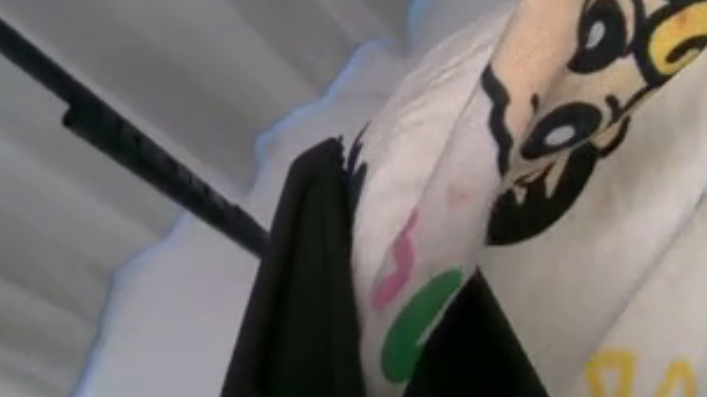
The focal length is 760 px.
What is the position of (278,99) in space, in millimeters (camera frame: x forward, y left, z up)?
(1509, 154, 197)

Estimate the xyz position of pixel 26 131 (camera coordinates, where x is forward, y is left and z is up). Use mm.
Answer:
(1239, 556, 112)

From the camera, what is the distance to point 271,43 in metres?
1.419

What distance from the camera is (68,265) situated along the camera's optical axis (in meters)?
1.459

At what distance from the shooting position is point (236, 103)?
1.470 m

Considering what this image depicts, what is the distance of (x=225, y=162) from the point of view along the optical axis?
1500 millimetres

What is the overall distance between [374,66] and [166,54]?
1.333ft

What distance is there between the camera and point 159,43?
1.269m

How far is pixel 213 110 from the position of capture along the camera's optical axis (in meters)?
1.421

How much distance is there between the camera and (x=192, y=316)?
140.1 centimetres

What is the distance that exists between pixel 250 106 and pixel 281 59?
114mm

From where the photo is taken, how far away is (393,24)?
1482mm

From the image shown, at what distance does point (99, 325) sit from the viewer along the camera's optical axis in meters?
1.501

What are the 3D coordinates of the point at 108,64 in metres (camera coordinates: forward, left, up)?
(1.225, 0.409, 0.222)
